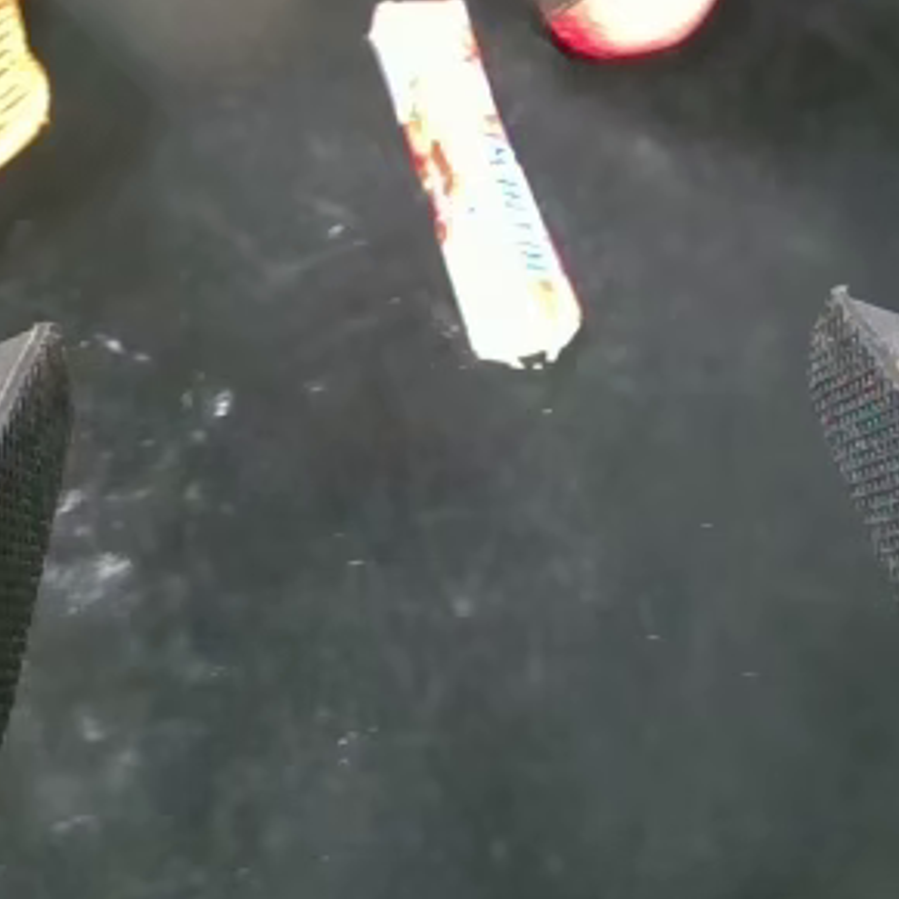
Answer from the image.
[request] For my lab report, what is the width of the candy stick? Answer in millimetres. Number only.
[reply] 31
